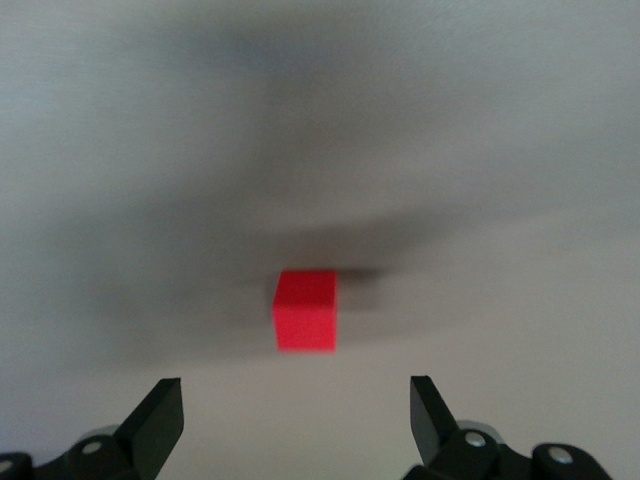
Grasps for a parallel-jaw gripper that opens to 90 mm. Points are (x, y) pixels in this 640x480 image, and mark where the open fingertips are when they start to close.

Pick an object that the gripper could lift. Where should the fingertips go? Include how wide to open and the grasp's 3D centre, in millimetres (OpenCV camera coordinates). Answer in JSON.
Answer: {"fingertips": [[264, 299], [354, 302]], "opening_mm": 59, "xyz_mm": [-9, 39, 252]}

